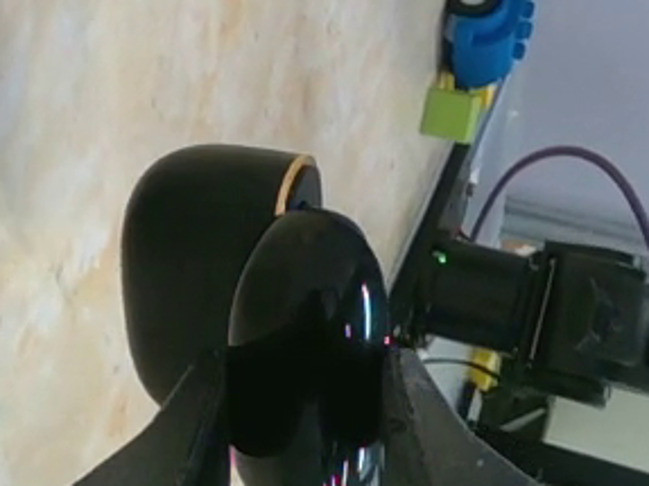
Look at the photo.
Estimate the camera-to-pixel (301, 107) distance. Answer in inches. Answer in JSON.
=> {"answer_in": 13.3}
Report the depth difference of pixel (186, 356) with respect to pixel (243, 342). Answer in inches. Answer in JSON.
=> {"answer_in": 1.0}
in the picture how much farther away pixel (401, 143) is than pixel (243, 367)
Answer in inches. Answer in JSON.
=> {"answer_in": 14.4}
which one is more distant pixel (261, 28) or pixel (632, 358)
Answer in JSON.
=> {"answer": "pixel (632, 358)"}
